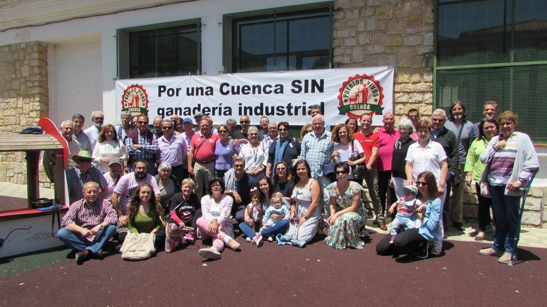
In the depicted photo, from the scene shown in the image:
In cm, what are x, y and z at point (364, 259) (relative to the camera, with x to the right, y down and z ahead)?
(104, 122, 450)

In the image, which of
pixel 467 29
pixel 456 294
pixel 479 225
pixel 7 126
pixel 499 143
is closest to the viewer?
pixel 456 294

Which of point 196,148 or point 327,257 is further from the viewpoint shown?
point 196,148

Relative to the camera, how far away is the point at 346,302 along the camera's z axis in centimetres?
340

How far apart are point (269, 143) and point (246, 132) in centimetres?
85

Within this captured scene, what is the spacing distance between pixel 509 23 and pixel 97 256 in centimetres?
683

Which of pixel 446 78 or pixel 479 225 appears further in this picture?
pixel 446 78

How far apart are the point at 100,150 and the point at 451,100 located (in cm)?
564

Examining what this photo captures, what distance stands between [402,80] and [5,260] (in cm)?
624

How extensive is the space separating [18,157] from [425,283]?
10.1 m

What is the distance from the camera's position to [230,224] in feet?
17.3

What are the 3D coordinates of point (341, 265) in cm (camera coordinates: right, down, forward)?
(75, 123, 430)

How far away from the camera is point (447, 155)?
5320 millimetres

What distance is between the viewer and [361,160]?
548 cm

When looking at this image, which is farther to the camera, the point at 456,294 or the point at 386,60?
the point at 386,60

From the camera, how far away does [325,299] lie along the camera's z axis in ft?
11.3

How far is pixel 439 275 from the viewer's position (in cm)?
399

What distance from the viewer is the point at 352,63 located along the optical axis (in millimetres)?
6996

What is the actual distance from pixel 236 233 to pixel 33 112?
699 cm

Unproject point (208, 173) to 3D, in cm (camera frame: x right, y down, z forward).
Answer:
(-104, 32, 627)

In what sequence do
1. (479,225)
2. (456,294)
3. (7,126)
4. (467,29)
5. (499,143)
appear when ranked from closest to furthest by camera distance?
(456,294) < (499,143) < (479,225) < (467,29) < (7,126)

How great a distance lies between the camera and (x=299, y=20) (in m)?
7.51

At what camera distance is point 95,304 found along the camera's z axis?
11.2 feet
